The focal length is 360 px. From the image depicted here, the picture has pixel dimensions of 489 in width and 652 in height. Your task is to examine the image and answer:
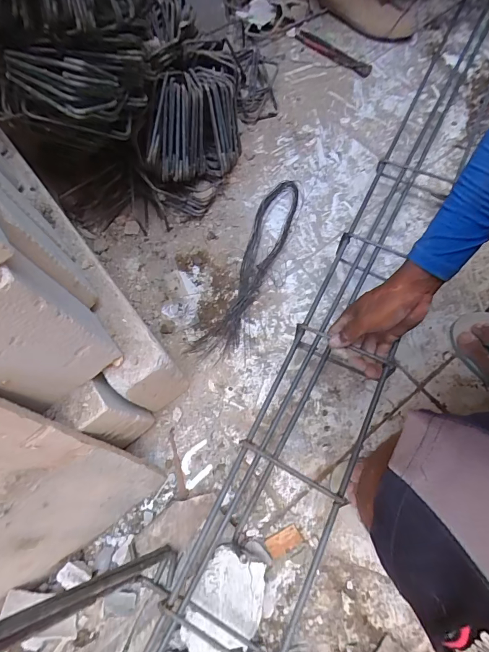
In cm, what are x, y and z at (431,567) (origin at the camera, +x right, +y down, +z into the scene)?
(9.2, 11.9, 17.8)

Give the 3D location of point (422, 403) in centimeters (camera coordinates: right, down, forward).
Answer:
(29.4, 12.7, 59.9)

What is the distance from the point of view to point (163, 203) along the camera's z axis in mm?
709

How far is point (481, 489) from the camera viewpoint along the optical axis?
17.3cm

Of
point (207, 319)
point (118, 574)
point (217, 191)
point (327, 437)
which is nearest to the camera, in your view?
point (118, 574)

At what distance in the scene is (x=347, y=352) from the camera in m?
0.504

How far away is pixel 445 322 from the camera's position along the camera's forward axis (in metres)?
0.645

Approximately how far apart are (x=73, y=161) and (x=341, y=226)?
0.511 meters

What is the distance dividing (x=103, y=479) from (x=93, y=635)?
237 mm

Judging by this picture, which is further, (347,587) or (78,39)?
(347,587)

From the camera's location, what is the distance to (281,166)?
780mm

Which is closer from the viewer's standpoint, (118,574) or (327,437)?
(118,574)

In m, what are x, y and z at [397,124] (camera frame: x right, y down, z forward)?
(0.340, -0.450, 0.809)

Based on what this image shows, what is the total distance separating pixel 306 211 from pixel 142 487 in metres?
0.585

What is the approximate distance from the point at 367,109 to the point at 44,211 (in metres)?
0.729

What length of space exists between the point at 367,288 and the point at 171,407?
1.388 ft

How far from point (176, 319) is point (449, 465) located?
537mm

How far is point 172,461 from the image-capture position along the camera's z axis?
0.592 metres

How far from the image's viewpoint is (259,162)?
30.98 inches

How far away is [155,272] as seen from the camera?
0.699m

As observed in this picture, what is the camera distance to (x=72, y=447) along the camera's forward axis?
1.268 feet

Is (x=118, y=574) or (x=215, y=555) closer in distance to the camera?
(x=118, y=574)

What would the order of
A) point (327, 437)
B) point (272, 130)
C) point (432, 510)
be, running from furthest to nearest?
point (272, 130) → point (327, 437) → point (432, 510)
